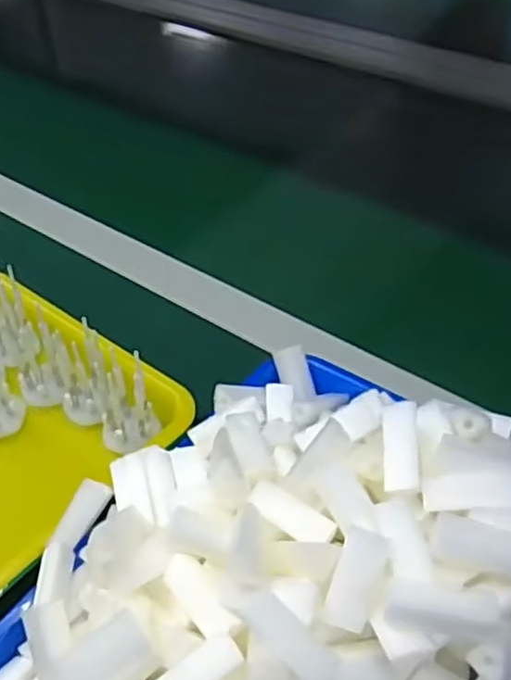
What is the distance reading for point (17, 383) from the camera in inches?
18.73

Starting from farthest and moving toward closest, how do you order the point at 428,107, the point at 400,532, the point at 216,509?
1. the point at 428,107
2. the point at 216,509
3. the point at 400,532

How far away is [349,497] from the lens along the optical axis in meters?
0.333

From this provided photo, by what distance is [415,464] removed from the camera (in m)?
0.346

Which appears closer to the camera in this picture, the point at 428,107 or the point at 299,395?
the point at 299,395

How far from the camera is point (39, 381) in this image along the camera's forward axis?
0.475 m

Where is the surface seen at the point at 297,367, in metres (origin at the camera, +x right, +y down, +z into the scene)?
(0.027, 0.020, 0.464)

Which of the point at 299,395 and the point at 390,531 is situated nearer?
the point at 390,531

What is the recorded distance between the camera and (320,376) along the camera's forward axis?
1.540ft

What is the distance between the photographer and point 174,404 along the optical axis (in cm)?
45.0

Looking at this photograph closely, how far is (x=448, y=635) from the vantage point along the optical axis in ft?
0.971

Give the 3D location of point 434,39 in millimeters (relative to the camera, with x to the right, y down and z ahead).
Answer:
(392, -659, 1689)

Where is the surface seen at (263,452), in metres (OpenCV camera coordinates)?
(0.004, 0.063, 0.378)

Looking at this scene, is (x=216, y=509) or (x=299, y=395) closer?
(x=216, y=509)

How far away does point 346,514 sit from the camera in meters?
0.332

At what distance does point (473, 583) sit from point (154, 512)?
0.530 ft

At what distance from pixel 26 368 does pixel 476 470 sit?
0.993 ft

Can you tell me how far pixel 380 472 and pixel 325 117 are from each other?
1.882ft

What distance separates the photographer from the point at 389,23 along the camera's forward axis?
1724mm

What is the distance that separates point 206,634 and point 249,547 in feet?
0.149

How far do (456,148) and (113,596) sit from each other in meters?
0.709

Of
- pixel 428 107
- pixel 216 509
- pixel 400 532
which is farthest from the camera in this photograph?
pixel 428 107
